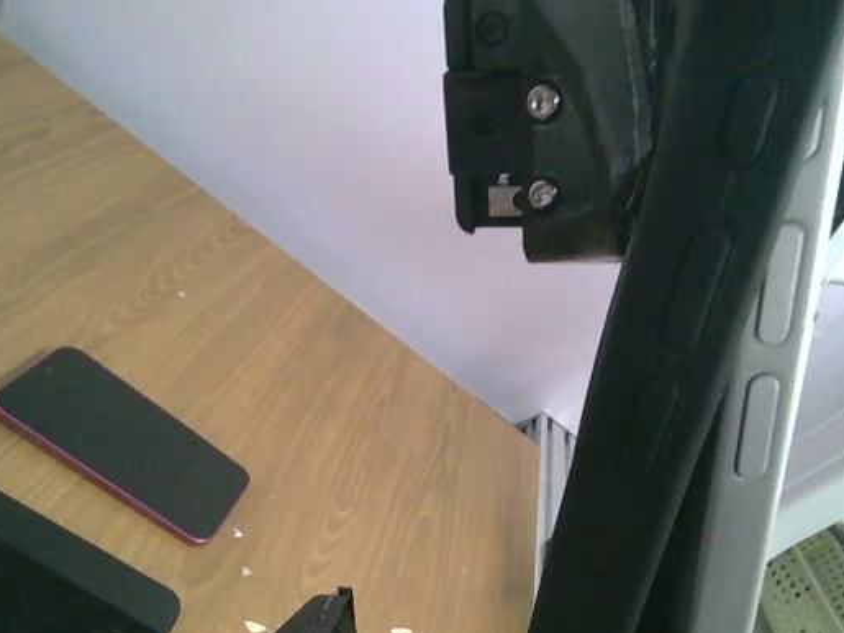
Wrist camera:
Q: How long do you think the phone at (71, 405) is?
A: 5.7 in
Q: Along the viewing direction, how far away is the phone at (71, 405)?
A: 15.0 in
